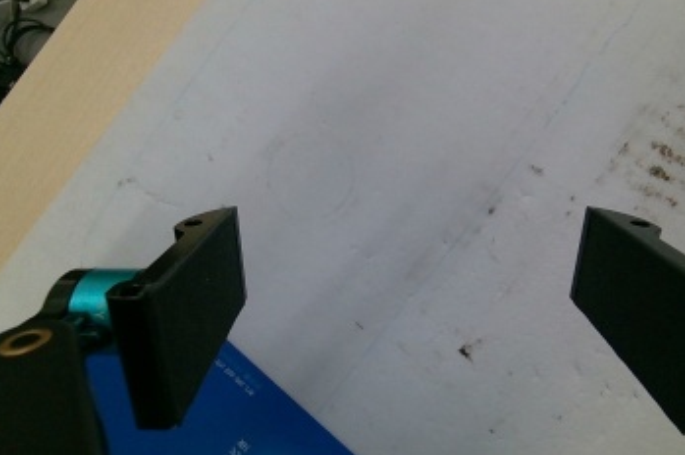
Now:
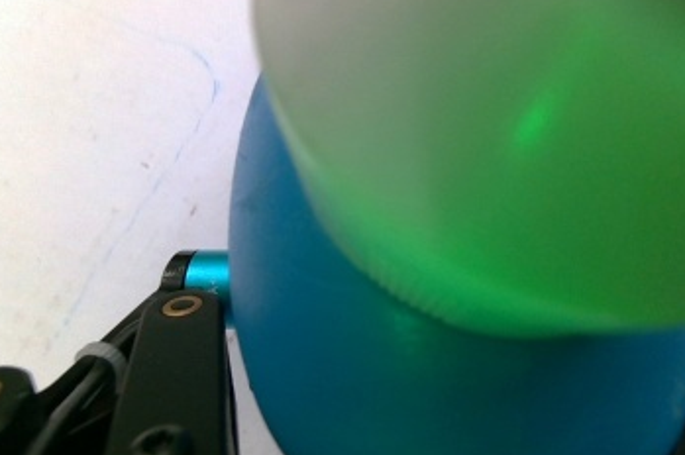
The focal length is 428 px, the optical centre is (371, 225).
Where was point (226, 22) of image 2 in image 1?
out of view
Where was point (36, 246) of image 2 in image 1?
[535, 27]
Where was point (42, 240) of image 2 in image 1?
[540, 22]
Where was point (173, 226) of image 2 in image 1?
[671, 31]
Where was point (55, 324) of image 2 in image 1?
[554, 103]
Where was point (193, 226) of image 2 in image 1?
out of view
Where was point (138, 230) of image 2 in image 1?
[635, 29]
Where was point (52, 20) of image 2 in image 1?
out of view
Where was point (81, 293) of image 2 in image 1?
[577, 79]
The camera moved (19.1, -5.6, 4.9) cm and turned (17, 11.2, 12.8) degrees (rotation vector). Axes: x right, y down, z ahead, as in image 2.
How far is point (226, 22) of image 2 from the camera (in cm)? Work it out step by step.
Same point in image 1: out of view, so can't triangulate
Depth ≈ 26.3 cm
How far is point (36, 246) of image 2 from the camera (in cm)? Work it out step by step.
Same point in image 1: (535, 27)
Lens distortion: small
Without the rotation = (535, 27) rotated by (-17, -11.2, -12.8) degrees = (407, 153)
Shift in x = 407 - 36 = 371 px
Pixels from centre = 407 - 371 = 36 px
Depth = (focal length · move right - pixels from centre · move ahead) / shift = (428 · 19.1 - 36 · 4.9) / 371 = (8174.8 - 176.4) / 371 = 7998.4 / 371 = 21.6 cm
